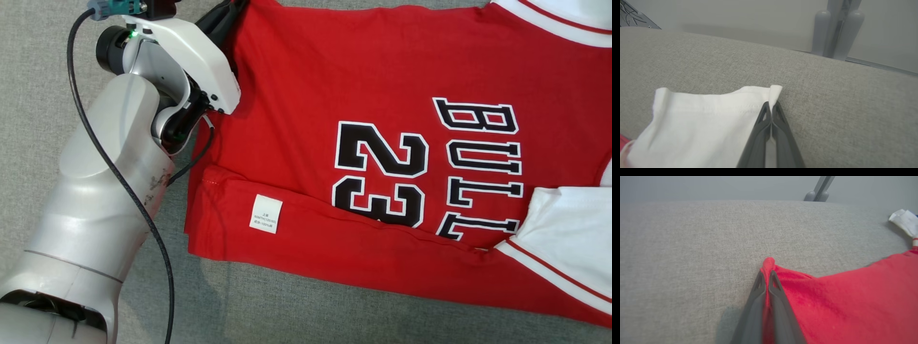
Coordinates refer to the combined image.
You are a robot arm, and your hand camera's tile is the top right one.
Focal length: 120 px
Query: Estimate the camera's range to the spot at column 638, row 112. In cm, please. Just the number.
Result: 13.7
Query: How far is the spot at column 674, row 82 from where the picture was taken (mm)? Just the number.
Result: 152
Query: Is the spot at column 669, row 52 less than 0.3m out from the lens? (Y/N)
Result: Y
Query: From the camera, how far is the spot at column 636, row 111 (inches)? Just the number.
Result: 5.5
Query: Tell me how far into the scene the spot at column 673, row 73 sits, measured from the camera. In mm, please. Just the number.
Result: 161
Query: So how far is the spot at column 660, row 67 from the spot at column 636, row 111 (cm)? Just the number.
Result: 6.9
